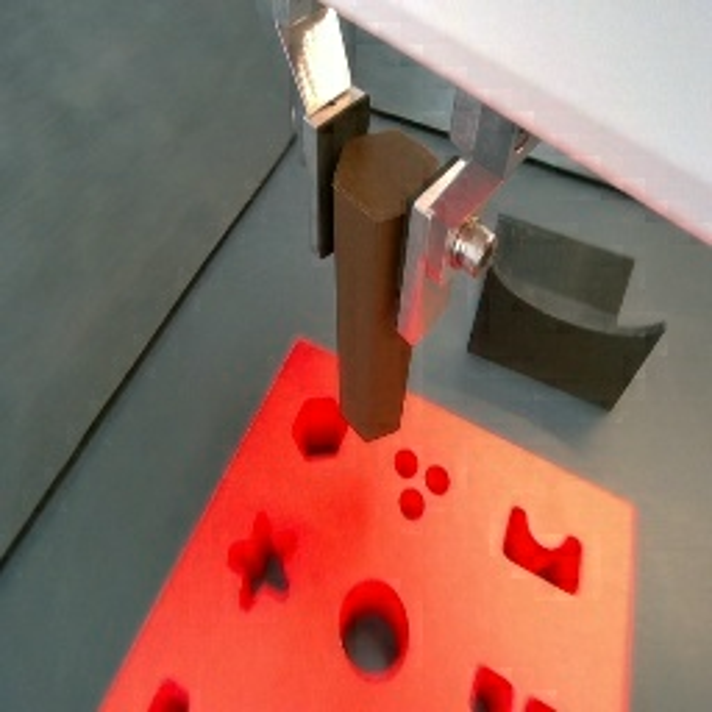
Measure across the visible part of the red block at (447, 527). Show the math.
True size ≈ 25.2 cm
Edge pixels: (198, 527), (632, 527)
Size in pixels = 632 − 198 = 434 px
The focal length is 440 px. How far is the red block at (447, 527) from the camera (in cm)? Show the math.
Depth = focal length × true size / size in pixels = 440 × 25.2 / 434 = 25.5 cm
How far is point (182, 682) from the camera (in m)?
0.213
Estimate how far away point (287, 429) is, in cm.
28.0
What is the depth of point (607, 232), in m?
0.449
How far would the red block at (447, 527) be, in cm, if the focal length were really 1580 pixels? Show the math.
Depth = focal length × true size / size in pixels = 1580 × 25.2 / 434 = 91.7 cm
